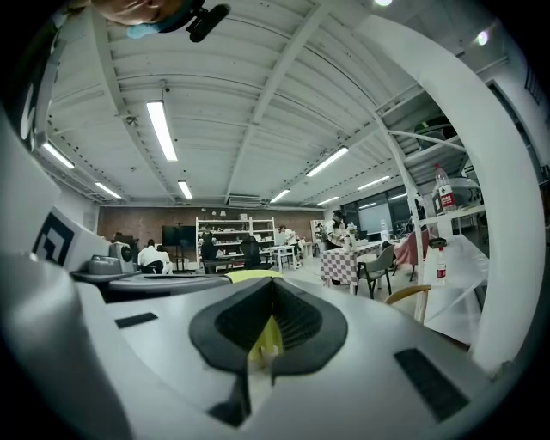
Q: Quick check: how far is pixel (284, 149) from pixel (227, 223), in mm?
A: ~3344 millimetres
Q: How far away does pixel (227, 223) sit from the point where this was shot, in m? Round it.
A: 4.69 metres, roughly.
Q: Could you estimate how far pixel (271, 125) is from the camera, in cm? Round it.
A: The camera is 197 centimetres from pixel (271, 125).
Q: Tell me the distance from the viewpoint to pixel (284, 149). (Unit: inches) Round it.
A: About 104 inches.
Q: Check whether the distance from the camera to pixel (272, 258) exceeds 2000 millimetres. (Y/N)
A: Y
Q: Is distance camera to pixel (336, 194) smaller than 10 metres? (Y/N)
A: Y
